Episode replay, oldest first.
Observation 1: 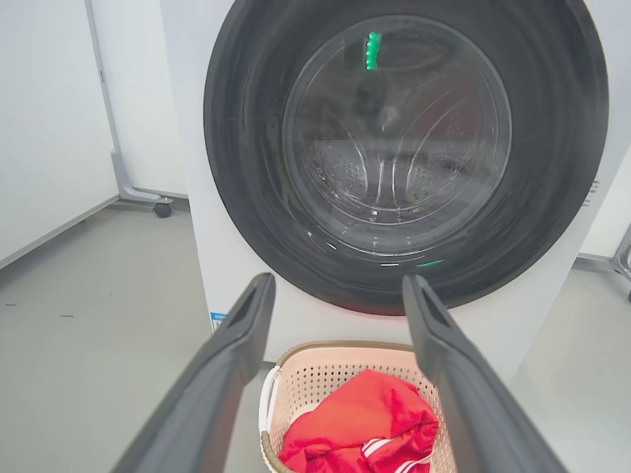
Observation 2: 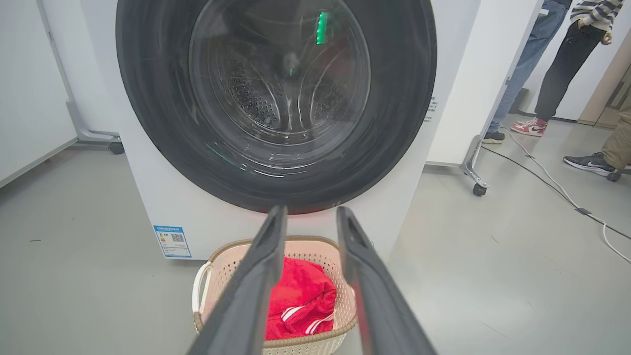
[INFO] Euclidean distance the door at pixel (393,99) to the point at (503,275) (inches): 20.4
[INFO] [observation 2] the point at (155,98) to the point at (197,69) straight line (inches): 3.1
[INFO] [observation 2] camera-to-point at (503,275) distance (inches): 22.3
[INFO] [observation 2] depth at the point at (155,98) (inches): 14.0
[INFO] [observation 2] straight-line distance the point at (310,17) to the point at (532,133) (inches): 75.1
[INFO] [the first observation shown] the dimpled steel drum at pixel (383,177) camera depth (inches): 18.2
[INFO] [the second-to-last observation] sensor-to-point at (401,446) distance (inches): 15.6
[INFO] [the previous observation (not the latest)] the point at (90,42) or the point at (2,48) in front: point at (2,48)
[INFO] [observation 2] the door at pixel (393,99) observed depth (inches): 15.0
